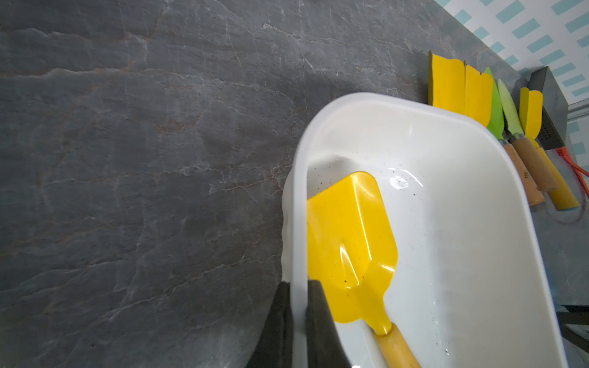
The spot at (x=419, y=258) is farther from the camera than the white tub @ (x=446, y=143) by 2.7cm.
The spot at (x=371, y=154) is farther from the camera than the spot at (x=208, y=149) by 3.7cm.
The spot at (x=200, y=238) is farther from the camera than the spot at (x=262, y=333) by 5.9cm.
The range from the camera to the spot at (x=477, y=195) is 16.1cm.
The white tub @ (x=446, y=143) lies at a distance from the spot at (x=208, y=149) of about 17.3cm.
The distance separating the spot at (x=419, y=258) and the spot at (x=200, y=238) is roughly 17.9cm.
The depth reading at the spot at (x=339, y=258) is 14.3cm.
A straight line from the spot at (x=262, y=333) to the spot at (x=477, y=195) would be 18.4cm long.
